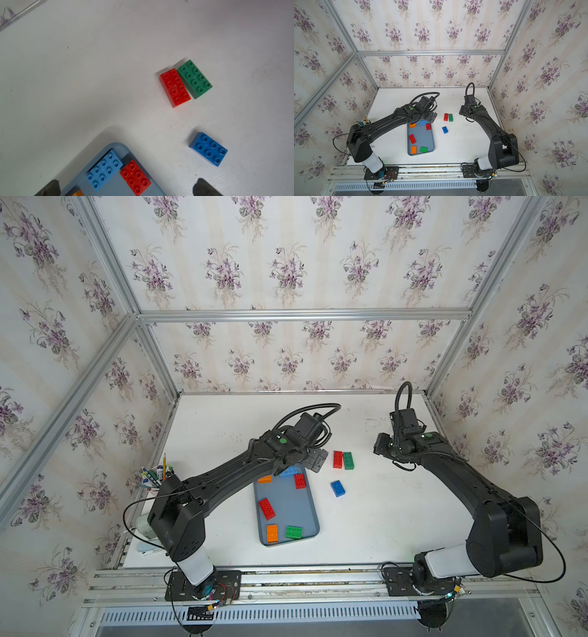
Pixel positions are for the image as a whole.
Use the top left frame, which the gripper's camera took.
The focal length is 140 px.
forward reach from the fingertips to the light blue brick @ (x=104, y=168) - 4 inches
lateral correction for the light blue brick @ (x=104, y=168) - left
